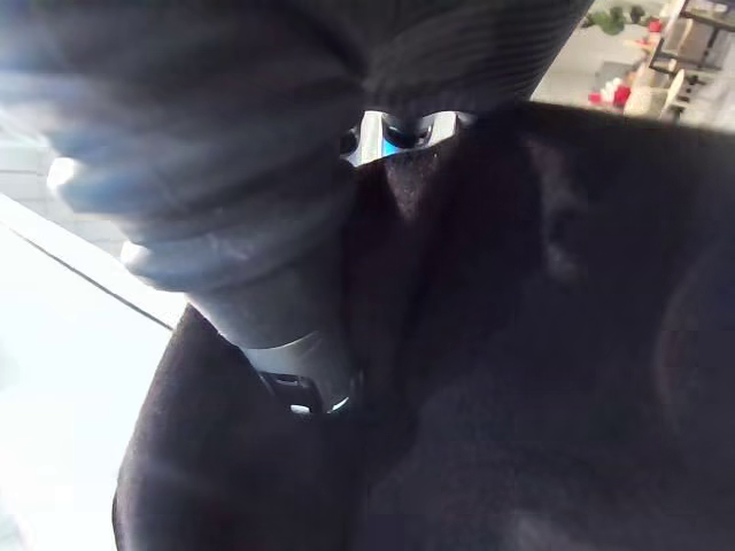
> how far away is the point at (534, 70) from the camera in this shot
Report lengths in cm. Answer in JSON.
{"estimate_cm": 7.8}
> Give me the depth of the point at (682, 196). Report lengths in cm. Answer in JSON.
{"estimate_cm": 6.4}
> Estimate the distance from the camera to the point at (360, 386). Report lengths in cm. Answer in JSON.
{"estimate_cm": 8.1}
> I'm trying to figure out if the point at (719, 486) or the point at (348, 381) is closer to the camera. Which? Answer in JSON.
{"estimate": "point at (719, 486)"}
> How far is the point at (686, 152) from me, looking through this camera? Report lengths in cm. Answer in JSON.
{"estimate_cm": 6.5}
